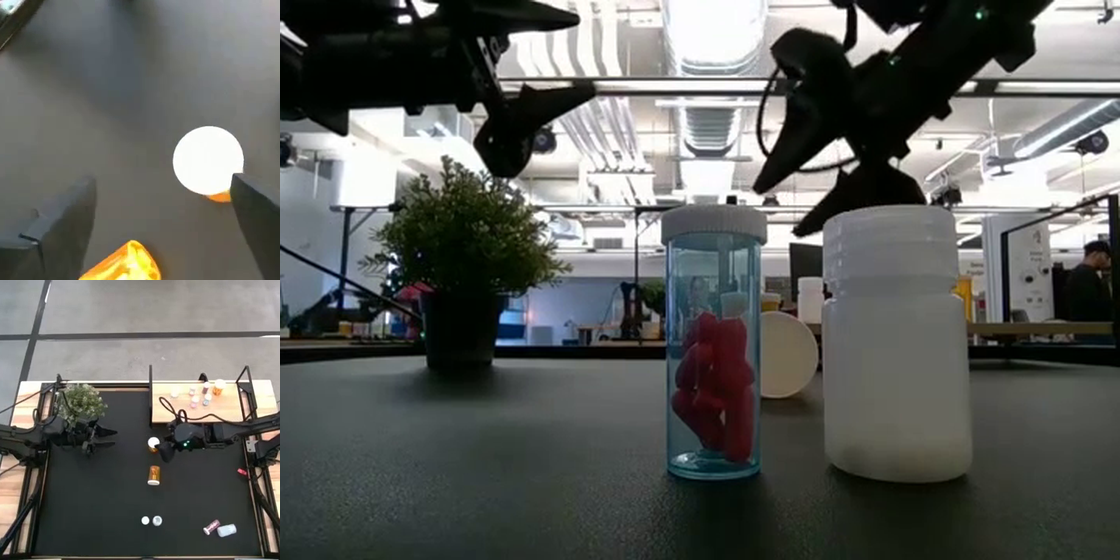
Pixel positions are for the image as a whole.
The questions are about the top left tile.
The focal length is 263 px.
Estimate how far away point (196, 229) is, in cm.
22.3
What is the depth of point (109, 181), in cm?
27.8
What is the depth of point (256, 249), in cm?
8.8
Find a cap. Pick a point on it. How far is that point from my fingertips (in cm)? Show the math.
Where the fingertips would meet: pixel (170, 188), depth ≈ 10.9 cm
Cap: pixel (208, 159), depth ≈ 17.1 cm
Ahead = object depth - fingertip depth = 17.1 - 10.9 = 6.2 cm
Right of the fingertips ≈ 3.1 cm
Down from the fingertips ≈ -0.8 cm
Distance = √(ahead² + right² + down²) = √(6.2² + 3.1² + (-0.8)²) = 7.0 cm
